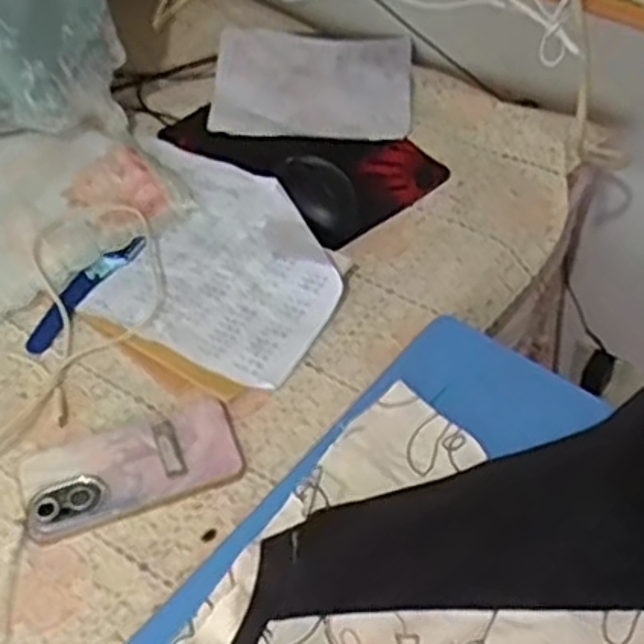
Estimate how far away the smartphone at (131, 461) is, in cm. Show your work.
Edges: (24, 504), (236, 433)
True size across the line of sight ≈ 17.1 cm
Apparent size = √((236 − 24)² + (504 − 433)²) = 224 px
Focal length ≈ 890 px
Depth = focal length × true size ÷ apparent size = 890 × 17.1 ÷ 224 = 67.9 cm
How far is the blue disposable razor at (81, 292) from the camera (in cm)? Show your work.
Edges: (139, 236), (28, 353)
True size across the line of sight ≈ 14.3 cm
Apparent size = √((139 − 28)² + (353 − 236)²) = 161 px
Depth = focal length × true size ÷ apparent size = 890 × 14.3 ÷ 161 = 79.0 cm
